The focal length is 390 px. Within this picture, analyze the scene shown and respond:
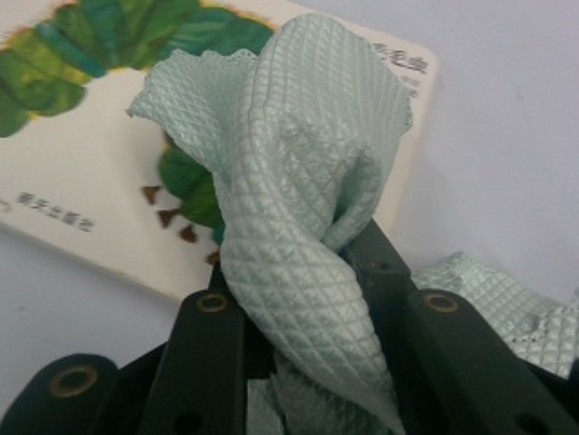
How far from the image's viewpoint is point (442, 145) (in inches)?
6.05

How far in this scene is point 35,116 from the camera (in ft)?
0.420

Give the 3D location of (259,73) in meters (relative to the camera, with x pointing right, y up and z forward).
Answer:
(-0.006, 0.029, 0.079)

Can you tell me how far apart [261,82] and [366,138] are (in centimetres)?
2.5

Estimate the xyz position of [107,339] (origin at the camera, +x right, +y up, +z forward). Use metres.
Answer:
(-0.054, -0.036, 0.114)

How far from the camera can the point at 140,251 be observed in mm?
115

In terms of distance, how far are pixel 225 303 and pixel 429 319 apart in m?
0.036

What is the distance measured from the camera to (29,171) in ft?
0.395

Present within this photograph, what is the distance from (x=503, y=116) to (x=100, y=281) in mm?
163

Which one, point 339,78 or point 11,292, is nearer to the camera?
point 339,78

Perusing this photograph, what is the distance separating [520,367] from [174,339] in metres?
0.050

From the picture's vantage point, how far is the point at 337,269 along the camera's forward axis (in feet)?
0.232

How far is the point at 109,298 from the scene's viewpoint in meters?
0.119

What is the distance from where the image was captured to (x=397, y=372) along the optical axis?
2.79 inches

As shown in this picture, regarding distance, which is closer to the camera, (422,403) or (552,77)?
(422,403)

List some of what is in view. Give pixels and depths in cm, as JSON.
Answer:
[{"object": "pale green cloth", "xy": [292, 182], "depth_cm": 7.8}]

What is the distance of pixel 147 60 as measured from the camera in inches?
5.59

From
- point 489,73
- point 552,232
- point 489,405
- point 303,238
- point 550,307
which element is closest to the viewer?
point 489,405
